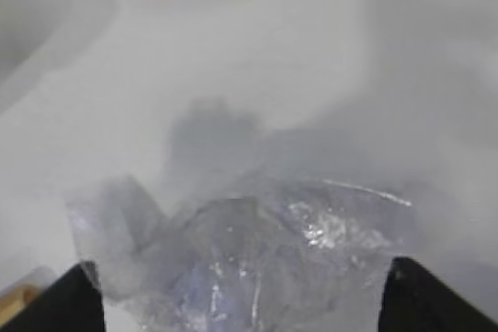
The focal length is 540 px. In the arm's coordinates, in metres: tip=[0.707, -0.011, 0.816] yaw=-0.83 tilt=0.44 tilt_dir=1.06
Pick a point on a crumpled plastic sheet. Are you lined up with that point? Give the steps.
Crumpled plastic sheet: at (244, 282)
Going straight down, the gripper lands at: (242, 270)
Gap right in the picture ≈ 0.001 m
Gap up in the picture ≈ -0.002 m
Picture right, in the arm's axes = (cos(yaw), sin(yaw)) = (cos(-0.83), sin(-0.83)) = (0.675, -0.738)
Picture up, in the arm's axes = (-sin(yaw), cos(yaw)) = (0.738, 0.675)
Move = gap right × picture right + gap up × picture up = 0.001 × (0.675, -0.738) + (-0.002) × (0.738, 0.675) = (-0.001, -0.002) m
Target = tip + move = (0.707, -0.011) + (-0.001, -0.002) = (0.706, -0.013) m
Length of the move = √((-0.001)² + (-0.002)²) = 0.002 m
Lined up (within 0.02 m)? 0.002 < 0.02, so yes
